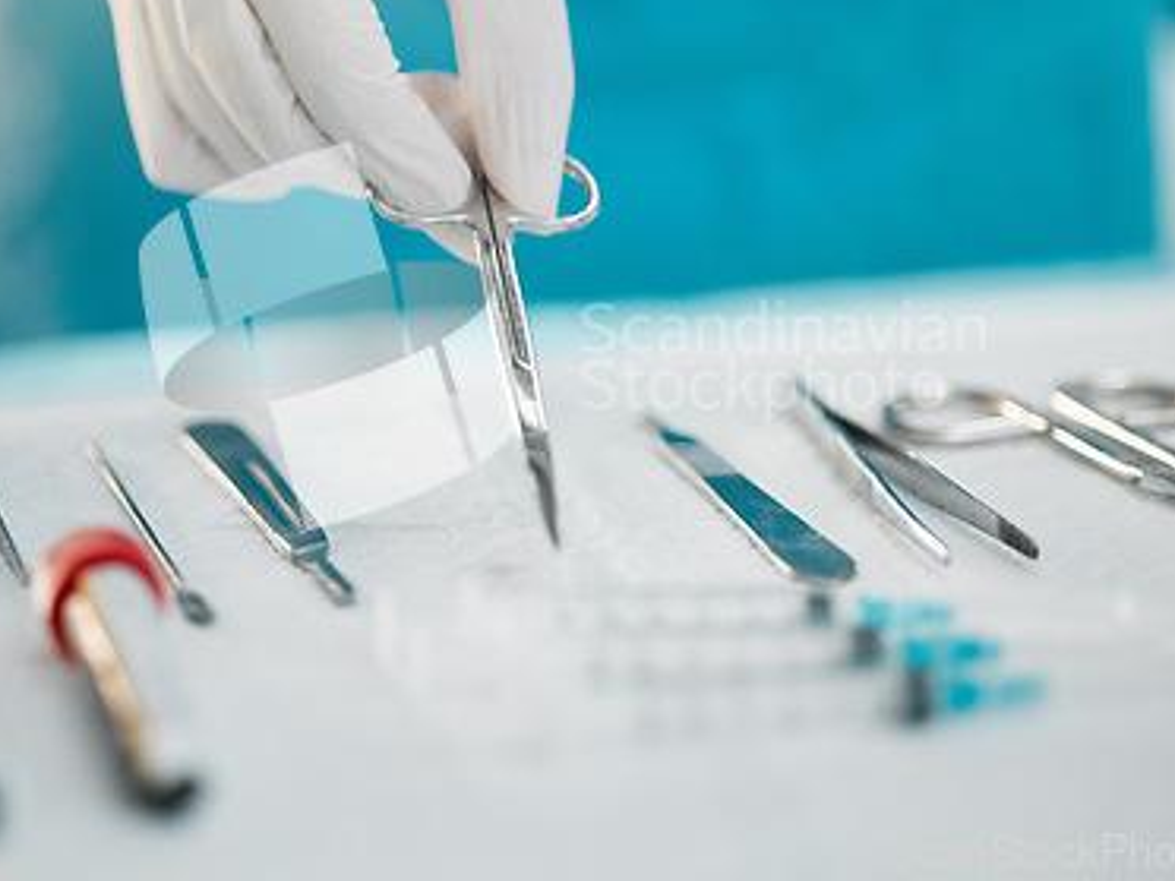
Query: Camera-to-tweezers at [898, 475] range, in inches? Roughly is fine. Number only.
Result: 25
